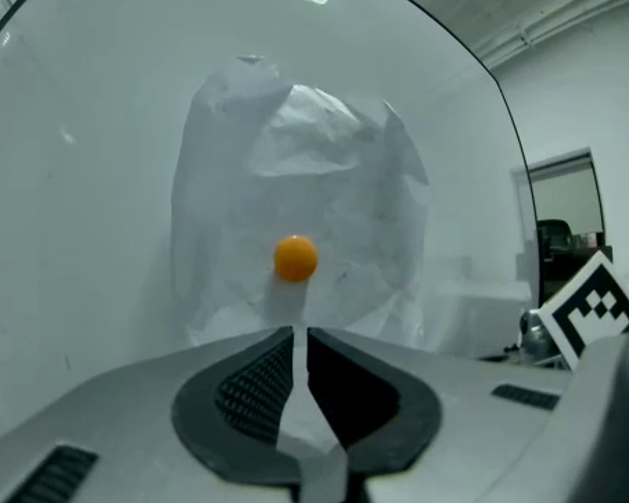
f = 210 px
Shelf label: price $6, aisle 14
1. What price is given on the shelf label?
$6
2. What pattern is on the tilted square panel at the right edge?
Black and white blocky squares
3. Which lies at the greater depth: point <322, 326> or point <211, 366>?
Point <322, 326>
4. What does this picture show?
A gripper points toward a round orange object in front of a crumpled whitish sheet on a pale, shiny surface.
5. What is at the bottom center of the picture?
It is a gripper with dark fingers.
